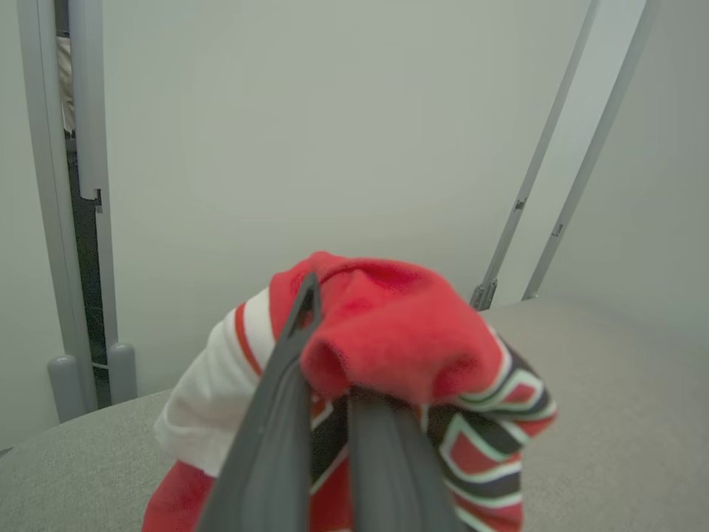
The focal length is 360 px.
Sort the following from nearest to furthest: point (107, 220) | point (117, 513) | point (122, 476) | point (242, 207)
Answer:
point (117, 513)
point (122, 476)
point (107, 220)
point (242, 207)

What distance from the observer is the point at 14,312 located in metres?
0.432

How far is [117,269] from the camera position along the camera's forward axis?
0.490 metres

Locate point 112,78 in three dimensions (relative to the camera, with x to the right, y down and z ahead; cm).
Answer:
(-28.1, -21.8, 39.3)

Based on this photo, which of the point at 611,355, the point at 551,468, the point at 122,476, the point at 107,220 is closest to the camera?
the point at 122,476

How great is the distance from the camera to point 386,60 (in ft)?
1.914

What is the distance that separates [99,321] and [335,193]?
0.427 metres

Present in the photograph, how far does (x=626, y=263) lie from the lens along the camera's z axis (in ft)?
2.842

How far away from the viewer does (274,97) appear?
50.8 centimetres

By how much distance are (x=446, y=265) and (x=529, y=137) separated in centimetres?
37.3

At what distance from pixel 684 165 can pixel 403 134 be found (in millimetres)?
605

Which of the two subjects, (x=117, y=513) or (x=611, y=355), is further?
(x=611, y=355)

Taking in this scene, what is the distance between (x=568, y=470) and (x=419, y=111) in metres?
0.586

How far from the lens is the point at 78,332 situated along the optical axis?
495 millimetres

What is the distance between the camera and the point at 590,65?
2.795 feet

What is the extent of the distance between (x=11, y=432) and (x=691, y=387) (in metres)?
1.086

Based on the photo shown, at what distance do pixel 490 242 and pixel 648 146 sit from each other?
0.402m

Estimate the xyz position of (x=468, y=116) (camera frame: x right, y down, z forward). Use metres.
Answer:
(0.232, -0.306, 0.746)

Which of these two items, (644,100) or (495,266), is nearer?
(644,100)

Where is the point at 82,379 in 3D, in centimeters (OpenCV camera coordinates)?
(-42.0, 17.6, 52.4)

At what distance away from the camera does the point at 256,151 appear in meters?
0.529

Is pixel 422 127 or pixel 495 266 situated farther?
pixel 495 266

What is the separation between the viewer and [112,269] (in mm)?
486
